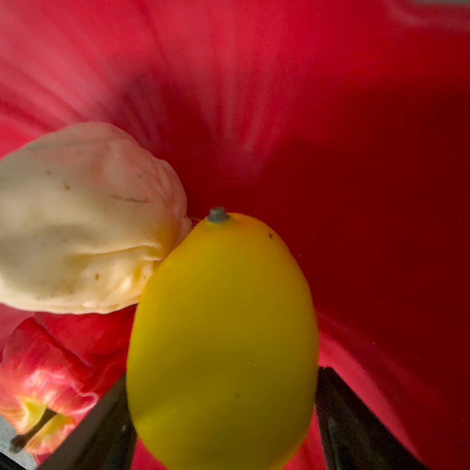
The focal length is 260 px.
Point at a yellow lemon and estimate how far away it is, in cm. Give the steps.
Location: (222, 359)
Edges: (131, 339), (318, 339)
Span in pixels = 318 − 131 = 187 px
Real span ≈ 5.1 cm
Depth = focal length × real span / span in pixels = 260 × 5.1 / 187 = 7.1 cm
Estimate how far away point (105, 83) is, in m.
0.12
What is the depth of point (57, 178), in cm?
6.8
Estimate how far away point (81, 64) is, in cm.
11.2
